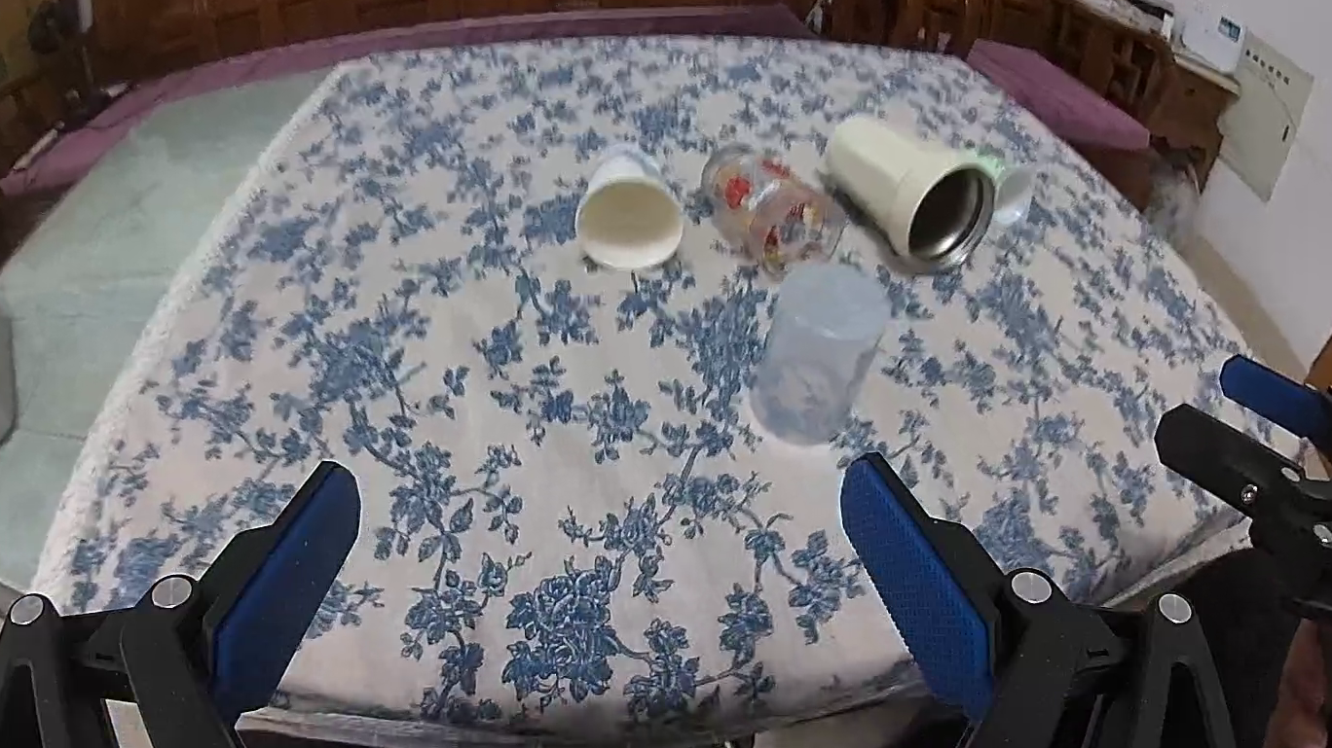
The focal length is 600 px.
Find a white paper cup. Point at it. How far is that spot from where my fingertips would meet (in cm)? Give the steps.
Where the fingertips would meet: pixel (600, 449), depth ≈ 13.1 cm
White paper cup: pixel (627, 215), depth ≈ 39.5 cm
Ahead = object depth - fingertip depth = 39.5 - 13.1 = 26.4 cm
Right of the fingertips ≈ 1.7 cm
Down from the fingertips ≈ -8.7 cm
Straight-line distance = √(ahead² + right² + down²) = √(26.4² + 1.7² + (-8.7)²) = 27.8 cm
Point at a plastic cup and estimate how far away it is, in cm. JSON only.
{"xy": [832, 311], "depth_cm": 26.3}
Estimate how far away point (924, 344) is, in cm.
35.0
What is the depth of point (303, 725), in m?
0.19
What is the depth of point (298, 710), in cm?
19.6
